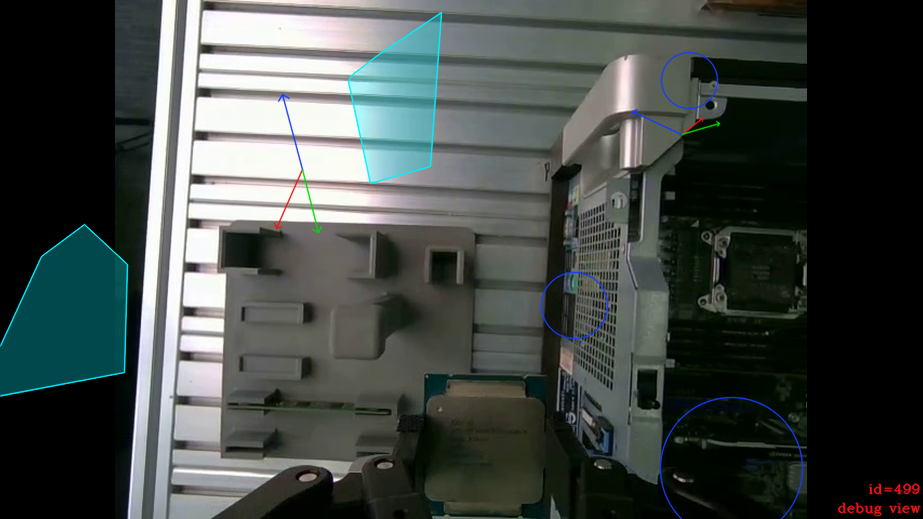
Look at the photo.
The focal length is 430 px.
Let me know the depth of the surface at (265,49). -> 15.3 inches
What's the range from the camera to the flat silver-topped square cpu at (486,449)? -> 6.0 inches
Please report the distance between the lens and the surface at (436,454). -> 6.0 inches
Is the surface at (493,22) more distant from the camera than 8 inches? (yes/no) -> Yes
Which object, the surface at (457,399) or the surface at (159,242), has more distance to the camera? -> The surface at (159,242)
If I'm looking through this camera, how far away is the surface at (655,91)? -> 8.4 inches
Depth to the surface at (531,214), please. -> 15.2 inches
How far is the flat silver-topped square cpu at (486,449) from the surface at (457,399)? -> 0.8 inches
